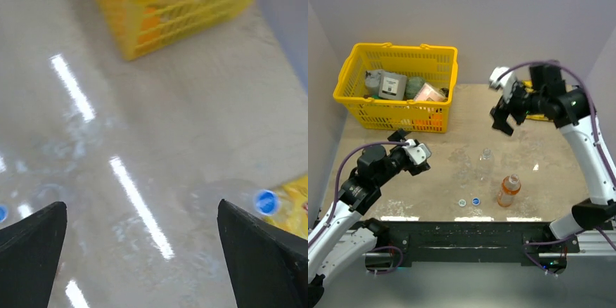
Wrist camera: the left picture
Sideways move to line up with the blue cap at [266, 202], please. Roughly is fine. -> Right by 6 in.
